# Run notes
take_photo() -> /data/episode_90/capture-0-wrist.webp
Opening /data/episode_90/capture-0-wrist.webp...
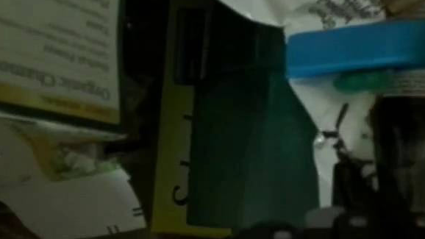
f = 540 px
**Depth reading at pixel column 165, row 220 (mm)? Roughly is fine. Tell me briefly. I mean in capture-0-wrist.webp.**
Maybe 319 mm.

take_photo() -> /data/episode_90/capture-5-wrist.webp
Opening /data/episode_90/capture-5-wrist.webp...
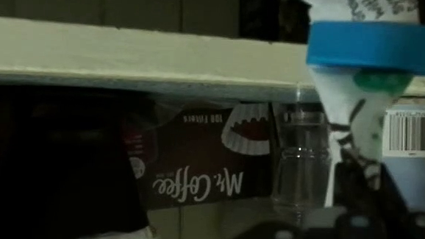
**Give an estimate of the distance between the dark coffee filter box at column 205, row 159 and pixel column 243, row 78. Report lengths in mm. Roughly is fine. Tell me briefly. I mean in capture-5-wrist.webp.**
Just about 183 mm.

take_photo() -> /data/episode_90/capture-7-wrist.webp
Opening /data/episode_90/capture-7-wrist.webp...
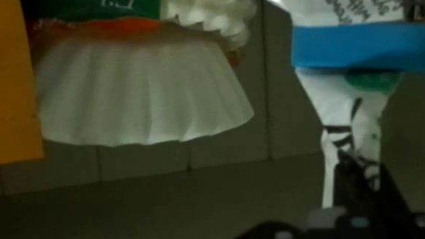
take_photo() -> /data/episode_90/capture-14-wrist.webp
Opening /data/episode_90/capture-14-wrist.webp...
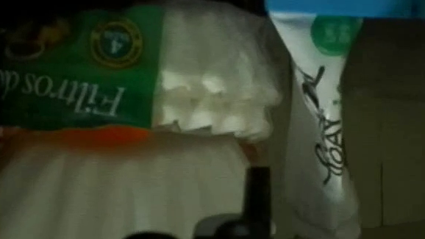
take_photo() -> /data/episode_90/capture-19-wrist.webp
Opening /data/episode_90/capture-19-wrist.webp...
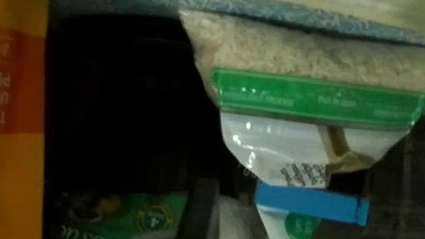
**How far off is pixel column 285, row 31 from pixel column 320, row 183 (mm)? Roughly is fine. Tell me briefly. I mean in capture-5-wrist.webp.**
Roughly 141 mm in a straight line.

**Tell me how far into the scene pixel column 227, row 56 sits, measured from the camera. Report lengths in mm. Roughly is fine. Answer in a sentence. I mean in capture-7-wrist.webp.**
The camera is 305 mm from pixel column 227, row 56.

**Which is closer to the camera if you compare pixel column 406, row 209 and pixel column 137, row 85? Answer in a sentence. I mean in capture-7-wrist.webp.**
Pixel column 406, row 209 is closer to the camera.

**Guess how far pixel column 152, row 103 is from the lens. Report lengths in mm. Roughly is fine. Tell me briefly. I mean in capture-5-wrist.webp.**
Roughly 405 mm.

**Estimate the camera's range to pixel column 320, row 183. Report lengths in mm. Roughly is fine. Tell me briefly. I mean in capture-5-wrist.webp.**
458 mm, roughly.

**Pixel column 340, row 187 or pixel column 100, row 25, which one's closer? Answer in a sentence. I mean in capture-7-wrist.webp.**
Pixel column 340, row 187 is closest.

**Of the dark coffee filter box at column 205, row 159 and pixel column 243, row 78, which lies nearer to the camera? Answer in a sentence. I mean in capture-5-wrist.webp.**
The closer one is pixel column 243, row 78.

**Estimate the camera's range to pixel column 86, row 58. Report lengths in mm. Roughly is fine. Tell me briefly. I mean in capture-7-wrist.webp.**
About 250 mm.

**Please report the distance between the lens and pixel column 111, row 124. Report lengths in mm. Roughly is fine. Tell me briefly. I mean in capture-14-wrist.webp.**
Roughly 184 mm from the viewpoint.

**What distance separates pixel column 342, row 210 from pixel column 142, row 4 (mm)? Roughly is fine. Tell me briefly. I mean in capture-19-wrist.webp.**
Close to 148 mm.

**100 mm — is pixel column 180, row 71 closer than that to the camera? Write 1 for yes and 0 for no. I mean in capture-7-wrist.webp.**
0

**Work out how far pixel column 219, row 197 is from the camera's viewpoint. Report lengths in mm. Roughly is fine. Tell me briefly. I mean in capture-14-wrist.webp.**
Estimated at 208 mm.

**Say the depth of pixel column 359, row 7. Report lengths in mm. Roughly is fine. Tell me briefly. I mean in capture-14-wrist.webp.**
Somewhere near 194 mm.

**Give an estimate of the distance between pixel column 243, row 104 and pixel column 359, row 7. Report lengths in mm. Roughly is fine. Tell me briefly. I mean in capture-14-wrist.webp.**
approx 55 mm

